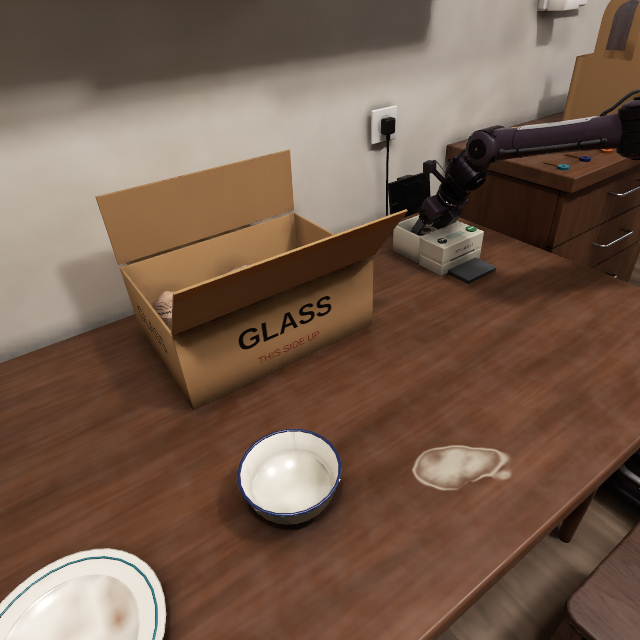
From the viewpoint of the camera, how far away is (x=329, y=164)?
4.033ft

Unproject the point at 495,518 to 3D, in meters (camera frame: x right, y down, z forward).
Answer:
(0.230, 0.261, 0.622)

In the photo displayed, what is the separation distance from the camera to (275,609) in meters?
0.545

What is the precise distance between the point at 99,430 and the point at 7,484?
5.59 inches

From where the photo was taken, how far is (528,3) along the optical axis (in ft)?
4.520

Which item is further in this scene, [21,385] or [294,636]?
[21,385]

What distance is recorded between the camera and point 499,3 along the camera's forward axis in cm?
131.5

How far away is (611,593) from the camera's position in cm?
81.8

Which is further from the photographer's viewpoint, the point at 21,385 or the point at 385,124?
the point at 385,124

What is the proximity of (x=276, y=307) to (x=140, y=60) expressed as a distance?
0.532 meters

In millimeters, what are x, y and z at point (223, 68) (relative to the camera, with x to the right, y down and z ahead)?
(-198, -515, 970)

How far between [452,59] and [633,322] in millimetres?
851

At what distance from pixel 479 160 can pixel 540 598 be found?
1117 mm

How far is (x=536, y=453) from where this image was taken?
0.702 meters

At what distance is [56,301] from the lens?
3.240ft

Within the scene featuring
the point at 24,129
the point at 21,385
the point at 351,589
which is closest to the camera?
the point at 351,589

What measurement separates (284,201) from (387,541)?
729mm

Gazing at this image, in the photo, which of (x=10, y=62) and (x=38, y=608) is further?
(x=10, y=62)

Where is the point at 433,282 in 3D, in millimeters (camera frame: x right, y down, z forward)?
(266, -88, 1110)

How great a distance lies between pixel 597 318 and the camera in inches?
37.95

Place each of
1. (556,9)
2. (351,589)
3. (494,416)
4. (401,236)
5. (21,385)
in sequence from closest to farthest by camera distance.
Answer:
(351,589), (494,416), (21,385), (401,236), (556,9)

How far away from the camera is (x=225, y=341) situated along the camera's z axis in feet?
2.565

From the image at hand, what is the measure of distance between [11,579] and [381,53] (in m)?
1.259
